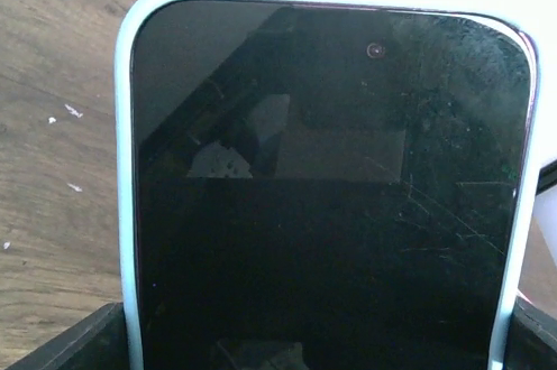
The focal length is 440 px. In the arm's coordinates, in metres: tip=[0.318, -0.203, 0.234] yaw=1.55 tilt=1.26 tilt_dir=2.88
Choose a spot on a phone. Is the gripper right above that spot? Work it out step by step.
Phone: pixel (329, 174)
Going straight down, the gripper lands at: (312, 326)
Error right in the picture ~ -0.018 m (measured parallel to the ground, though from here the point appears right of the landing spot)
Error up in the picture ~ 0.013 m
Picture right, in the arm's axes = (cos(yaw), sin(yaw)) = (cos(1.55), sin(1.55)) = (0.021, 1.000)
Picture up, in the arm's axes = (-sin(yaw), cos(yaw)) = (-1.000, 0.021)
Move = error right * picture right + error up * picture up = -0.018 * (0.021, 1.000) + 0.013 * (-1.000, 0.021) = (-0.013, -0.018) m
Goal = tip + move = (0.318, -0.203) + (-0.013, -0.018) = (0.305, -0.221) m
Length of the move = sqrt((-0.013)**2 + (-0.018)**2) = 0.022 m
Lined up (within 0.02 m)? 0.022 >= 0.02, so no
